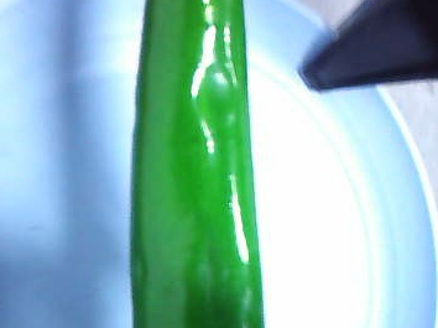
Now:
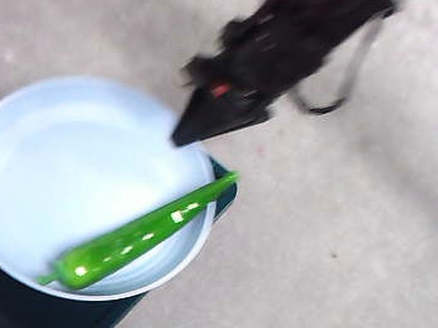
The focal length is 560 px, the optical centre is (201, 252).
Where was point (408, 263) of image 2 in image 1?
out of view
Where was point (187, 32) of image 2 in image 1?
out of view
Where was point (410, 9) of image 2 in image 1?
out of view
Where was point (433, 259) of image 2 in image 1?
out of view
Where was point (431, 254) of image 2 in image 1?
out of view
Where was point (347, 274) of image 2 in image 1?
out of view
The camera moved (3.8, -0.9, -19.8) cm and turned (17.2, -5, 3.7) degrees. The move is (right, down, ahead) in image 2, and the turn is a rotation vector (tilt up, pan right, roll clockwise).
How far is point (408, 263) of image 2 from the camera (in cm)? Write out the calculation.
In image 1: out of view, so can't triangulate
Depth ≈ 55.6 cm
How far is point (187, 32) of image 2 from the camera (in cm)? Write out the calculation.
In image 1: out of view, so can't triangulate
Depth ≈ 63.5 cm
